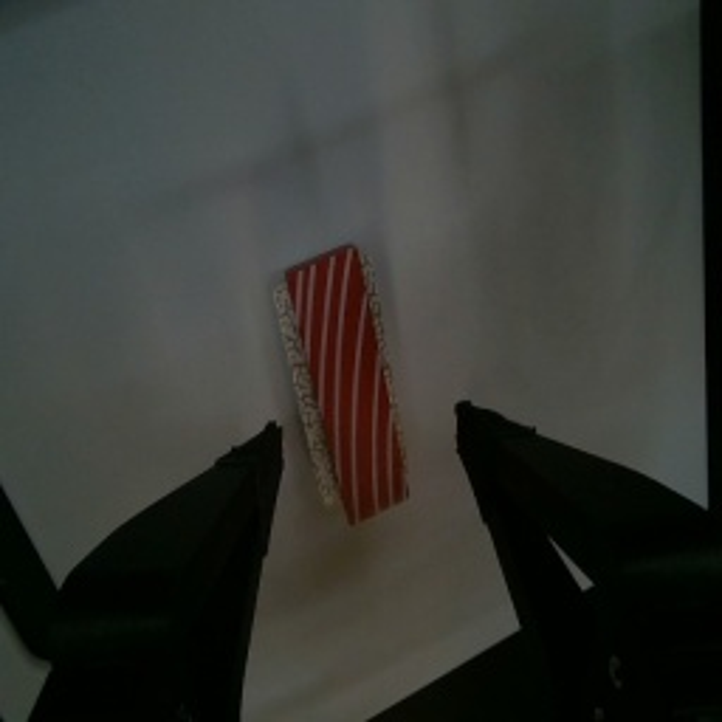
estimated depth of the point at <689, 184>: 19.7 cm
depth to the can at <426, 226>: no can visible
camera depth of the salmon sushi: 15.6 cm
white board position in the image: <170, 229>
distance from camera to the point at <424, 269>: 18.2 cm
